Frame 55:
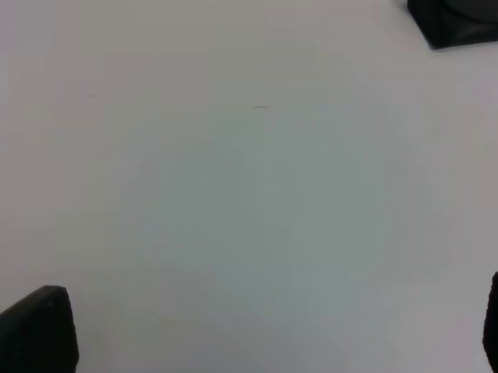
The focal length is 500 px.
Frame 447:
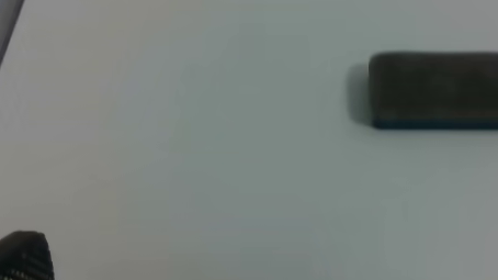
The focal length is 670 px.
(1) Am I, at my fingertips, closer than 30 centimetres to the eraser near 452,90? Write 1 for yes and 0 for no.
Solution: 0
